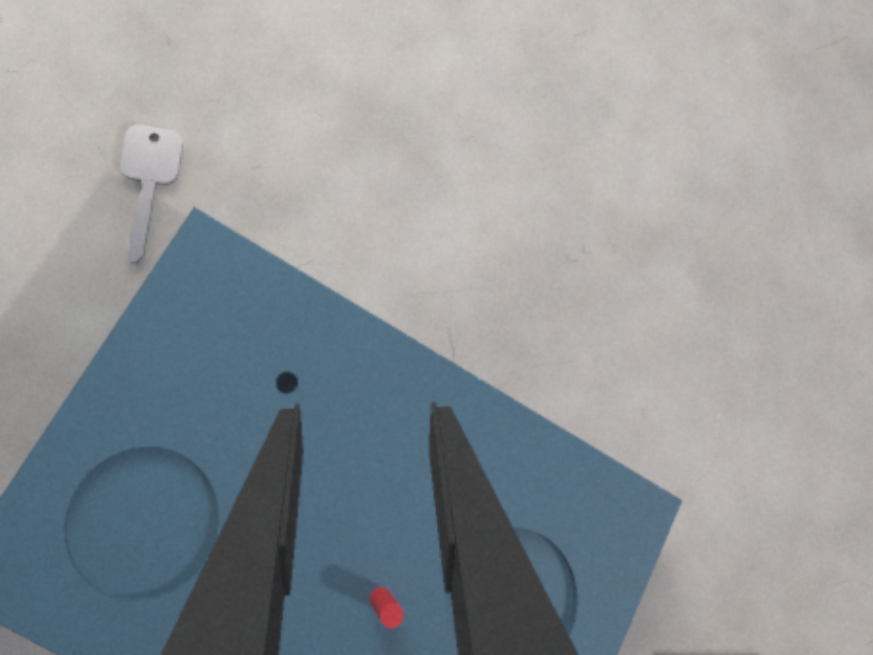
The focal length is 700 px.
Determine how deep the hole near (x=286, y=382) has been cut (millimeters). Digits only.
8
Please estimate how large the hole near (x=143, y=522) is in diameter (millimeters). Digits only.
48
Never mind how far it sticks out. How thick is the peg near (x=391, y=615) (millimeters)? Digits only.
7
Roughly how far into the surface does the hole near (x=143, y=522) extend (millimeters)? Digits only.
3
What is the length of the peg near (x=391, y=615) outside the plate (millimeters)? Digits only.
17
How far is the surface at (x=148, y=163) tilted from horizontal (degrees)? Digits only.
0
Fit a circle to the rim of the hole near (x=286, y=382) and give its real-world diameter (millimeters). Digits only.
8
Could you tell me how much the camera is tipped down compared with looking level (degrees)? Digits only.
73
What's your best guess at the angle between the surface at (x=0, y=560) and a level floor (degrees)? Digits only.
0
